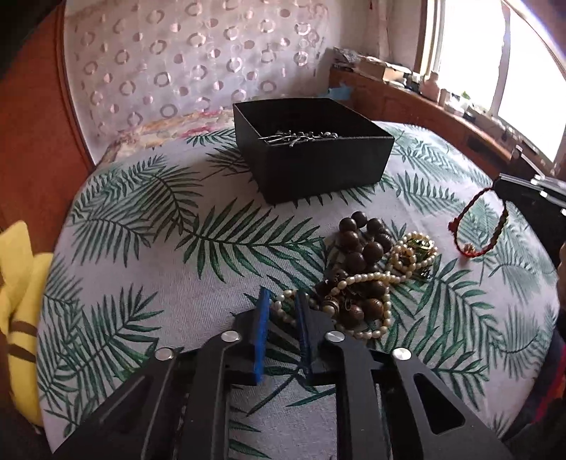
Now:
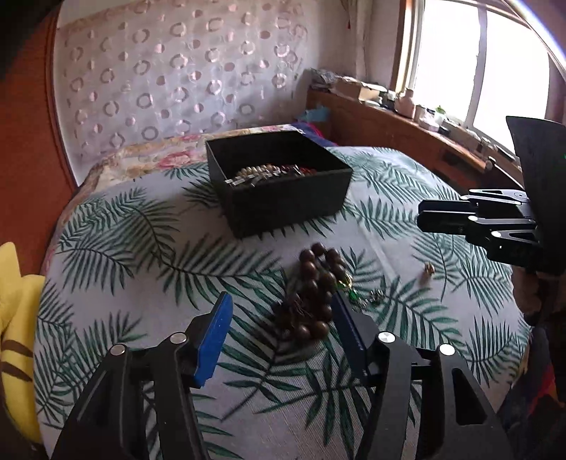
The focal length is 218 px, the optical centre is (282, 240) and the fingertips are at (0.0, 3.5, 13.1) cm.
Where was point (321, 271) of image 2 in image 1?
[363, 243]
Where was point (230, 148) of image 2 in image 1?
[261, 111]
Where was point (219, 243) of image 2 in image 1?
[249, 209]
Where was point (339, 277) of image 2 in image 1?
[386, 248]
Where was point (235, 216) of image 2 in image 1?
[267, 180]
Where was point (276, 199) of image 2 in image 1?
[314, 162]
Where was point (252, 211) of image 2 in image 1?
[288, 173]
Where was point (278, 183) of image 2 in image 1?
[318, 144]
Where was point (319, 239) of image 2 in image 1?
[359, 208]
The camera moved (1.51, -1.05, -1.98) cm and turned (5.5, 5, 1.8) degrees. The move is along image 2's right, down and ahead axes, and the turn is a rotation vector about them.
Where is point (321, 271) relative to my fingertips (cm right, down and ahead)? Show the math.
Match in image 1: (363, 243)
Lens distortion: too large to triangulate
Depth ≈ 16.6 cm
Right of the camera = (x - centre x) * depth / focal length = (321 - 282) * 16.6 / 218 = 3.0 cm
Down from the camera = (y - centre y) * depth / focal length = (271 - 240) * 16.6 / 218 = 2.4 cm
Offset = (right, down, depth) - fingertips = (3.0, 2.4, 16.6) - (0.0, 3.5, 13.1) = (3.0, -1.1, 3.5) cm
Is that point where the fingertips would close? no
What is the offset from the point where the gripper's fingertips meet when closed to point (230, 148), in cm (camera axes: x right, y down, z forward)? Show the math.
Match in image 1: (261, 111)
Lens distortion: too large to triangulate
Depth ≈ 25.2 cm
Right of the camera ≈ -6.6 cm
Down from the camera ≈ -11.7 cm
Offset = (right, down, depth) - fingertips = (-6.6, -11.7, 25.2) - (0.0, 3.5, 13.1) = (-6.6, -15.2, 12.1) cm
Is that point where the fingertips would close? no
